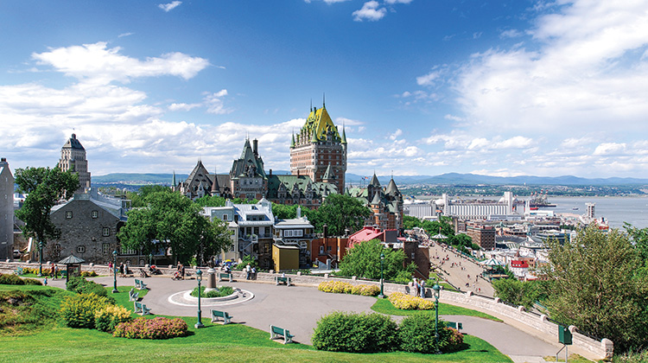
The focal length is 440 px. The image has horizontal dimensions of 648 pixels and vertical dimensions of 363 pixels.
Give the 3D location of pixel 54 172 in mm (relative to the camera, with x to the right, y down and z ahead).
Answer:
(-26333, -888, 43344)

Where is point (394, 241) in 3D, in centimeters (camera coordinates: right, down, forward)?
(966, 824, 6078)

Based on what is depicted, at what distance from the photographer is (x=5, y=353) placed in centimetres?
1508

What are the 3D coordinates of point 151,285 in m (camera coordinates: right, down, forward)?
(-12.91, 7.80, 33.19)

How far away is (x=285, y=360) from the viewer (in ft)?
50.9

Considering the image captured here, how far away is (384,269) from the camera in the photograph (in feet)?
145

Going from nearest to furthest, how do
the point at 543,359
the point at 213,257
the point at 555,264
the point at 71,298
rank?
1. the point at 543,359
2. the point at 71,298
3. the point at 555,264
4. the point at 213,257

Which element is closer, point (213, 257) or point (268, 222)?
point (213, 257)

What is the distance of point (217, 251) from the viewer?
47.4m

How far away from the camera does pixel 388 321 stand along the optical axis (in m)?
20.3

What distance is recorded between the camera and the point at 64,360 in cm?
1412

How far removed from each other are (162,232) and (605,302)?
35.3 m

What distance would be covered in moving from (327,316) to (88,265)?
2791 centimetres

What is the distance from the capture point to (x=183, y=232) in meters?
41.8

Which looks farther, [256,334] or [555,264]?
[555,264]

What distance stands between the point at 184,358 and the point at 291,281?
19.8 meters

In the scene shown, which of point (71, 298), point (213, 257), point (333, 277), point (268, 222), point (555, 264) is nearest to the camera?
point (71, 298)

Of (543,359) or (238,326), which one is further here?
(238,326)

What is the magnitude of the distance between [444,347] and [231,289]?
15159mm

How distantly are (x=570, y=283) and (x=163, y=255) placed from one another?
1632 inches

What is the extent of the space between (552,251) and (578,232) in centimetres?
194

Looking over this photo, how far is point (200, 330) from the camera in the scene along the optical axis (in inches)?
869

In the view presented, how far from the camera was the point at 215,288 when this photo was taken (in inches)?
1181
